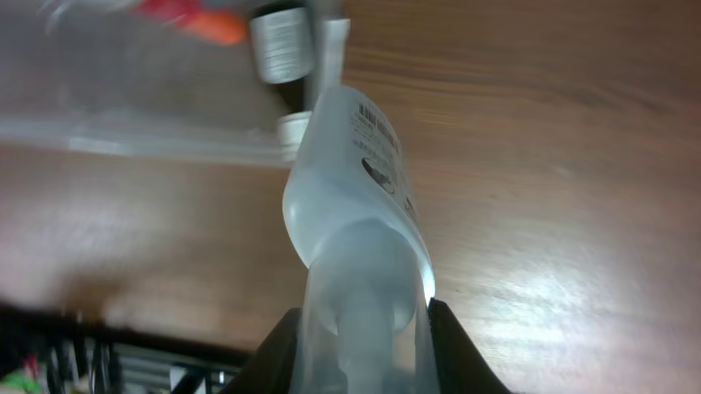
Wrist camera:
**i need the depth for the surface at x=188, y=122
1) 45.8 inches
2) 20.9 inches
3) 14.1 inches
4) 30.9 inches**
3) 14.1 inches

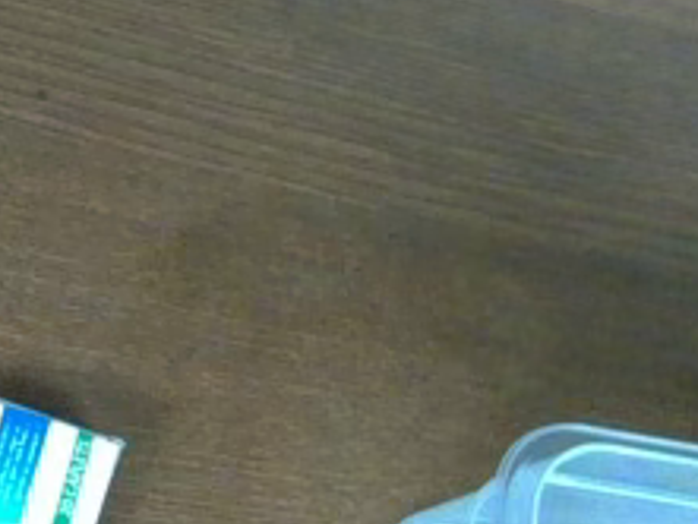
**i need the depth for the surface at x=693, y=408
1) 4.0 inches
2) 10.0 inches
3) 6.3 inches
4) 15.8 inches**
4) 15.8 inches

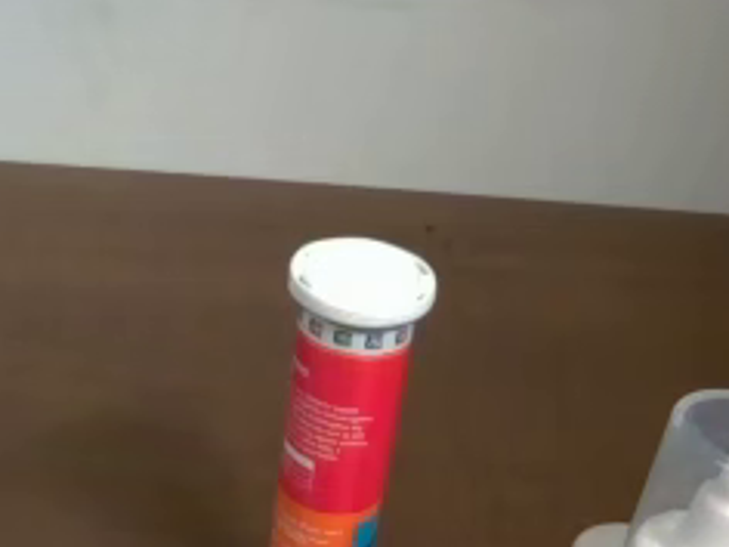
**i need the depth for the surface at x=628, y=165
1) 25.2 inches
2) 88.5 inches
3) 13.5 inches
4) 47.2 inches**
1) 25.2 inches

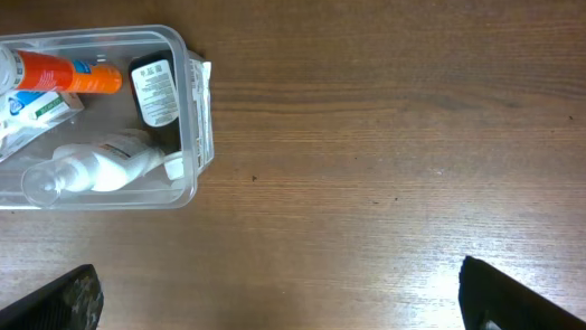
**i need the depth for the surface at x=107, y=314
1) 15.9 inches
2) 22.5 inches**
1) 15.9 inches

